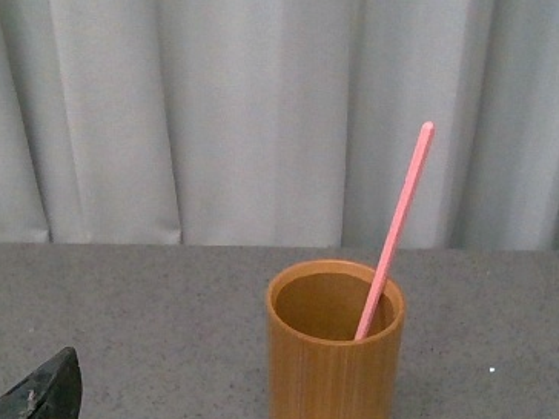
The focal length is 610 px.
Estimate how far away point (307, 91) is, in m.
0.56
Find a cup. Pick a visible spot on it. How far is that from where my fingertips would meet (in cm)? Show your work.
Where the fingertips would meet: pixel (316, 364), depth ≈ 10.0 cm
Cup: pixel (332, 379), depth ≈ 34.5 cm
Ahead = object depth − fingertip depth = 34.5 − 10.0 = 24.5 cm
Right of the fingertips ≈ 2.8 cm
Down from the fingertips ≈ 6.4 cm
Straight-line distance = √(ahead² + right² + down²) = √(24.5² + 2.8² + 6.4²) = 25.5 cm
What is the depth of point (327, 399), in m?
0.35
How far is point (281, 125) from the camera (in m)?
0.57
